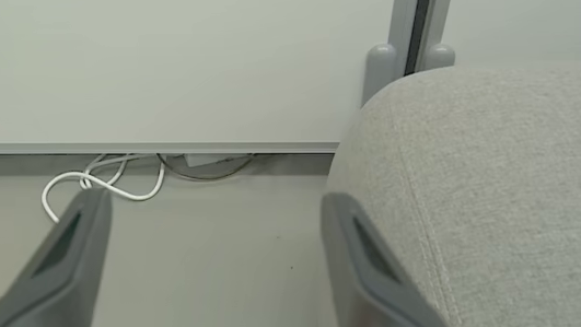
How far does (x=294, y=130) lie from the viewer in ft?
2.755

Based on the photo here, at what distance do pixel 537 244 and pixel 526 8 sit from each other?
550 millimetres

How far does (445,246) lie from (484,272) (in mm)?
28

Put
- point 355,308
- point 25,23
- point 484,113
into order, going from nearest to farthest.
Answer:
point 355,308
point 484,113
point 25,23

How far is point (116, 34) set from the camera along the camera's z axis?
0.730 meters

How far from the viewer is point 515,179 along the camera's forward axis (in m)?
0.326

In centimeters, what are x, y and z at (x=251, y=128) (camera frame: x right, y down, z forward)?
(-6.4, -5.4, 83.3)

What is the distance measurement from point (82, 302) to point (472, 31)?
755 mm

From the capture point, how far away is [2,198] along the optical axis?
83.2cm

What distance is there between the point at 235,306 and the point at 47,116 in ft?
1.379

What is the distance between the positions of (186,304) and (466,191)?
0.462 metres

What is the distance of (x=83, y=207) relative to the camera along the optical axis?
0.094 m

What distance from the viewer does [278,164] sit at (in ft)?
3.081

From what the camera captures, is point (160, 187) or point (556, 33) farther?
point (160, 187)

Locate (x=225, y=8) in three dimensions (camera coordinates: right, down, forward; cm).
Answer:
(-8.9, -20.8, 71.8)

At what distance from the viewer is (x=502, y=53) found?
0.778 meters

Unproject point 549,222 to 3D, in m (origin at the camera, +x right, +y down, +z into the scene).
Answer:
(0.133, 0.031, 0.293)

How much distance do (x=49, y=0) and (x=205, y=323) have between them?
0.478 metres

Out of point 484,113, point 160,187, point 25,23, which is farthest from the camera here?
point 160,187

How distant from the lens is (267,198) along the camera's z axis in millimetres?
864

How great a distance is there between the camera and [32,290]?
76mm

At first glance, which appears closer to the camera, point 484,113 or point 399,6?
point 484,113
